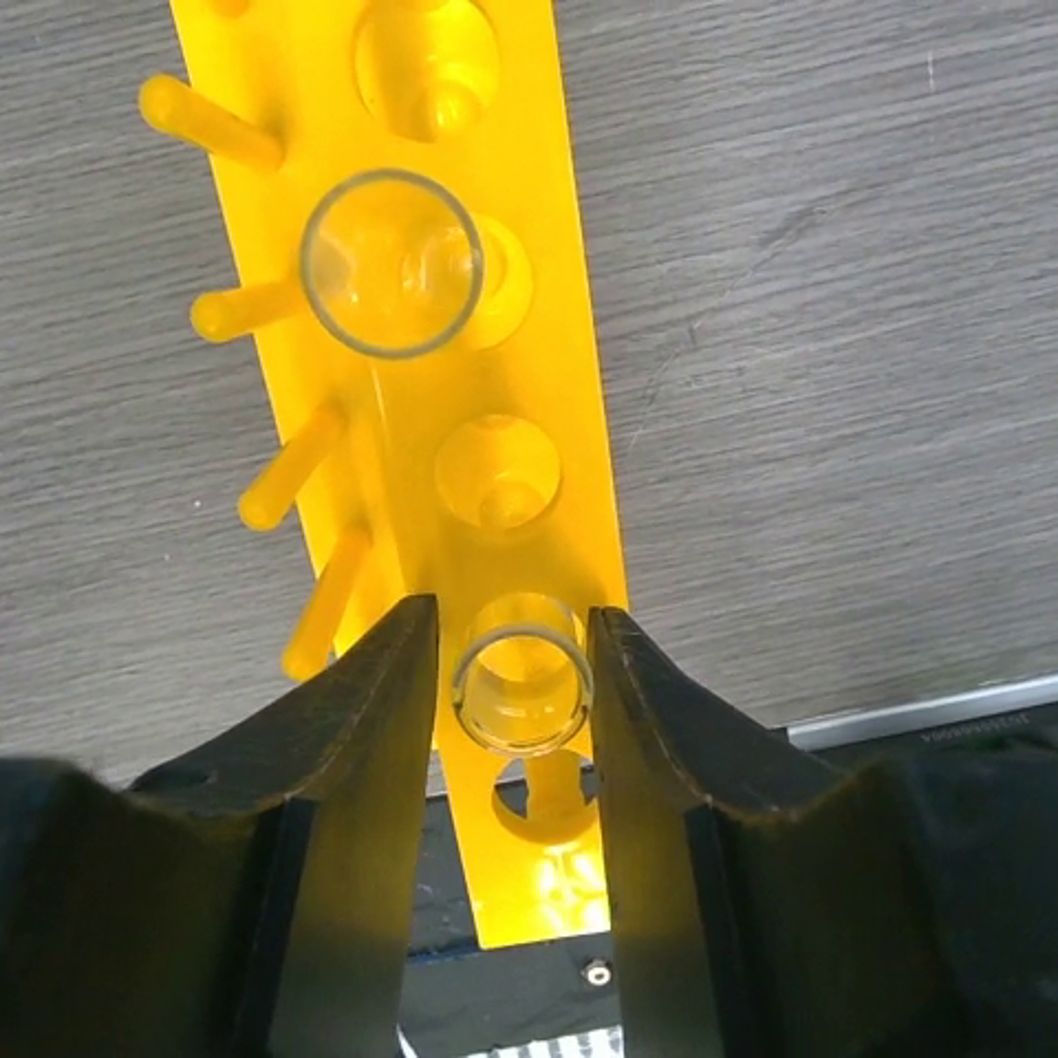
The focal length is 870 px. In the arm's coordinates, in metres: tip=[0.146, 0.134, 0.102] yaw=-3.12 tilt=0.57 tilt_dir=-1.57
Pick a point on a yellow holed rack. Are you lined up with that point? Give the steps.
Yellow holed rack: at (441, 463)
Going straight down, the gripper lands at: (509, 632)
Offset right in the picture ≈ -0.010 m
Offset up in the picture ≈ 0.030 m
Picture right, in the arm's axes = (cos(yaw), sin(yaw)) = (cos(-3.12), sin(-3.12)) = (-1.000, -0.022)
Picture up, in the arm's axes = (-sin(yaw), cos(yaw)) = (0.022, -1.000)
Move = offset right × picture right + offset up × picture up = -0.010 × (-1.000, -0.022) + 0.030 × (0.022, -1.000) = (0.011, -0.030) m
Target = tip + move = (0.146, 0.134) + (0.011, -0.030) = (0.157, 0.104) m
Distance to move = √(0.011² + (-0.030)²) = 0.032 m
Lined up (within 0.02 m)? 0.032 ≥ 0.02, so no
